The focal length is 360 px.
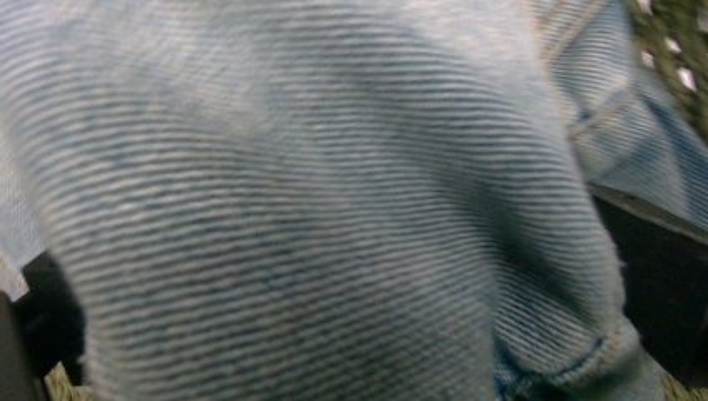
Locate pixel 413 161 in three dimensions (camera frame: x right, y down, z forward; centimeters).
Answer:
(1.1, -0.7, 6.5)

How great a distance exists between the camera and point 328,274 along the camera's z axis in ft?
0.18

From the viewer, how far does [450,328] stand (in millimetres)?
63

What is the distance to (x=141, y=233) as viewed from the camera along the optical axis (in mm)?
48

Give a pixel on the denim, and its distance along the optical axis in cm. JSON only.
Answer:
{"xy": [318, 208], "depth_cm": 5.7}

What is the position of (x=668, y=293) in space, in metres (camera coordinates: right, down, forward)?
(0.060, 0.017, 0.068)

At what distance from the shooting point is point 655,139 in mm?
119

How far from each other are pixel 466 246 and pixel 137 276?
5.4cm

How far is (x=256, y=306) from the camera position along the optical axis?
51mm

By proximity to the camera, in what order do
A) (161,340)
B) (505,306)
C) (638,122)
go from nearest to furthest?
(161,340), (505,306), (638,122)

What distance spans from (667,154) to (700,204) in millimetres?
20

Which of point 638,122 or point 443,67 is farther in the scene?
point 638,122

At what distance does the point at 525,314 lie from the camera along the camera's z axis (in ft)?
0.23

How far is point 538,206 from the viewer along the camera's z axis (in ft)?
0.21

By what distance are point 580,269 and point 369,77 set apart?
0.175ft

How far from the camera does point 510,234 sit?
0.07m

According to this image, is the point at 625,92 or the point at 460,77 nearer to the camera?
the point at 460,77
